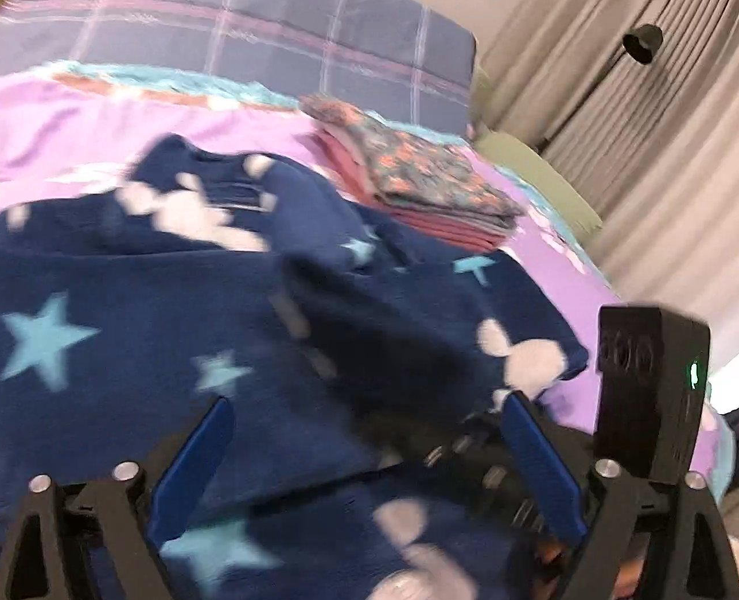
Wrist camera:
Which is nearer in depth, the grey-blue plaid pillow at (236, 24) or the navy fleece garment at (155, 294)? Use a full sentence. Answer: In the depth comparison of the grey-blue plaid pillow at (236, 24) and the navy fleece garment at (155, 294), the closer one is the navy fleece garment.
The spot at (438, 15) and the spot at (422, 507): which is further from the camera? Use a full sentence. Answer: Out of the spot at (438, 15) and the spot at (422, 507), the one further from the camera is the spot at (438, 15).
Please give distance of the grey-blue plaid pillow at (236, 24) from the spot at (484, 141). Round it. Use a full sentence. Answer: The real-world distance between the grey-blue plaid pillow at (236, 24) and the spot at (484, 141) is approximately 95 centimeters.
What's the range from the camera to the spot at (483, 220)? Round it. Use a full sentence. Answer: The camera is separated from the spot at (483, 220) by 41 centimeters.
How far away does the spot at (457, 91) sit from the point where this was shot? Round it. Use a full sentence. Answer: Relative to the camera, the spot at (457, 91) sits at a depth of 104 centimeters.
